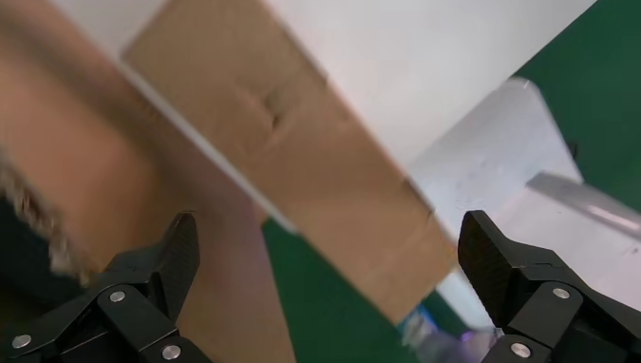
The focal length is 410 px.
- Camera-to-pixel (x=347, y=267) range?
A: 12 cm
B: 57 cm
C: 20 cm
D: 34 cm
- C
- Camera-to-pixel (x=289, y=51) range?
A: 56 cm
B: 24 cm
C: 37 cm
D: 16 cm
- D
- Camera-to-pixel (x=323, y=190) range?
A: 18 cm
B: 63 cm
C: 34 cm
D: 118 cm
- A
- Camera-to-pixel (x=60, y=237) range?
A: 194 cm
B: 43 cm
C: 20 cm
D: 91 cm
- C
- Camera-to-pixel (x=32, y=186) range?
A: 31 cm
B: 20 cm
C: 13 cm
- B
